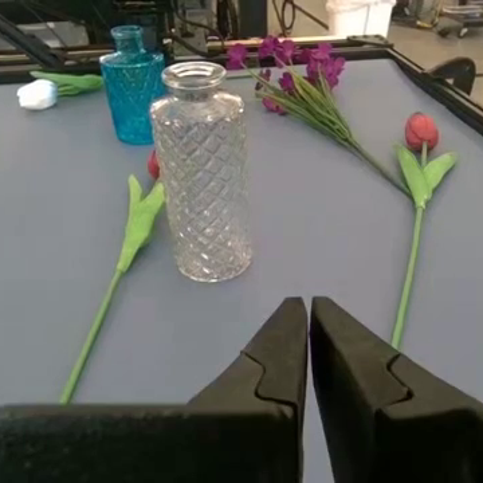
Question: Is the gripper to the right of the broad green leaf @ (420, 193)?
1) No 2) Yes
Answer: 1

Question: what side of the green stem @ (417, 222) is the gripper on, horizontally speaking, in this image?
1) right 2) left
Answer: 2

